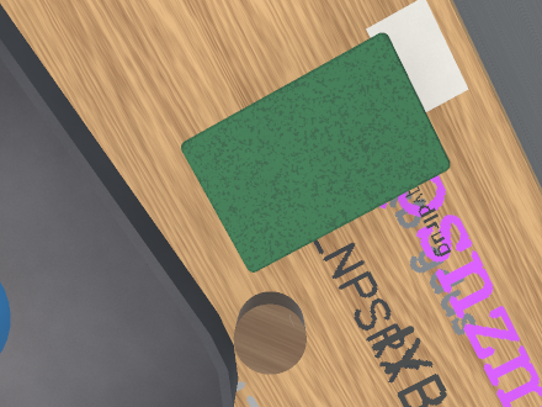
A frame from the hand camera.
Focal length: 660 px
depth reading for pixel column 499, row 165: 29.1cm
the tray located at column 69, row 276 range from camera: 29.5cm
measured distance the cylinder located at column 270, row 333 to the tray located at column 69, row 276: 9.5cm
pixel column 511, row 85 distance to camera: 90.6cm
